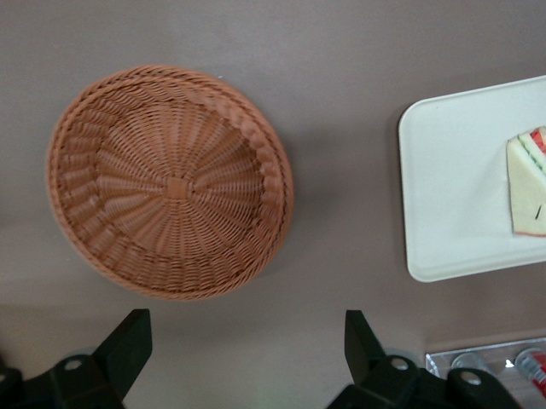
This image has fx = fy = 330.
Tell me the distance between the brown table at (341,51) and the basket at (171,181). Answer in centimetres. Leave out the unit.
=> 26.6
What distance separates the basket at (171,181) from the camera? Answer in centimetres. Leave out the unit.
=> 42.9
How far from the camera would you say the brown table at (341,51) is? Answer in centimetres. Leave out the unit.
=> 39.5
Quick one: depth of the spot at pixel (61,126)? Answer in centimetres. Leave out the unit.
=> 36.3
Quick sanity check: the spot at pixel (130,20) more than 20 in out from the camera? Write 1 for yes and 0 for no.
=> 0
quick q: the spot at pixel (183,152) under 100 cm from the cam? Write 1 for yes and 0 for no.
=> 1
